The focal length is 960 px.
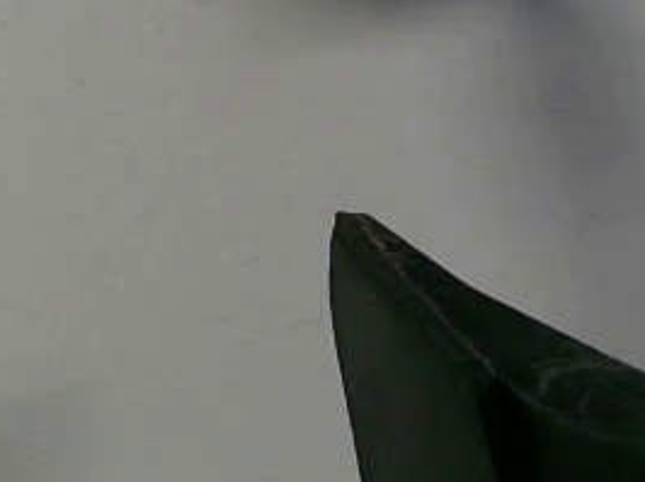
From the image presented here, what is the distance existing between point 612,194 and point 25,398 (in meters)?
0.315

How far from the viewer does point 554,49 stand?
0.457 meters

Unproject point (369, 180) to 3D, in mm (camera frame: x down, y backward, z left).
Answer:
(-23, -369, -17)

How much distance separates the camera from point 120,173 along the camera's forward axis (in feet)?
0.959

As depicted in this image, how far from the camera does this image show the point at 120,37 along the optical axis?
0.294 meters

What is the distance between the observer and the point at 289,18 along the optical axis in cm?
34.4

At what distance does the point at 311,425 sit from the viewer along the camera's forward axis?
1.130 feet

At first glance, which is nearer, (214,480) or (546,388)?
(546,388)

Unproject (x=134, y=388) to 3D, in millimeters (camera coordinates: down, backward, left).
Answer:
(45, -294, 58)

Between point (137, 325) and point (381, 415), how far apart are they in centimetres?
18.5

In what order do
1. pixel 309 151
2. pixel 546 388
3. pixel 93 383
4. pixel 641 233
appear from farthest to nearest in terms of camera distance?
pixel 641 233 > pixel 309 151 > pixel 93 383 > pixel 546 388

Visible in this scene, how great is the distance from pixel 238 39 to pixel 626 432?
0.275m

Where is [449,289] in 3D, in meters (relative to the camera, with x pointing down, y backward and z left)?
(0.005, -0.113, -0.014)

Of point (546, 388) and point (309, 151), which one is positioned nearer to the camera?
point (546, 388)

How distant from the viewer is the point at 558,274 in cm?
44.9

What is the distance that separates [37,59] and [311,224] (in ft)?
0.392

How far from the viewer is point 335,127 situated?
35.8cm

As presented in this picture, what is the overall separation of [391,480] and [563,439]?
0.167ft

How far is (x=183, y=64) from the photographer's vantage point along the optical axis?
1.019 ft

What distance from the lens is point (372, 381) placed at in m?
0.128

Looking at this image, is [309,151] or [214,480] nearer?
[214,480]

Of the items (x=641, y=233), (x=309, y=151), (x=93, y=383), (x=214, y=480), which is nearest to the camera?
(x=93, y=383)

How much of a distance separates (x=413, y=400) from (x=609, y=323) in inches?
15.18
